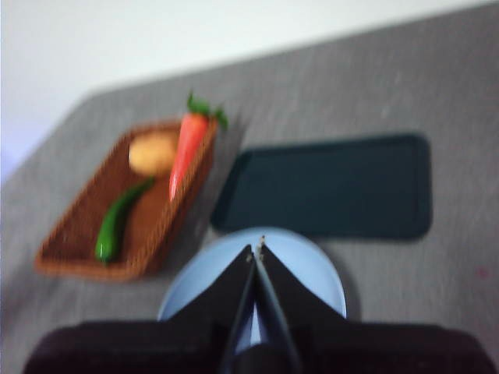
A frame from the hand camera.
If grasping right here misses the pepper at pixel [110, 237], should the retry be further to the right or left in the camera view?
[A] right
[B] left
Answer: [B]
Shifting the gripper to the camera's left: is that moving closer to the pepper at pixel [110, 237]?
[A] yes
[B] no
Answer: [A]
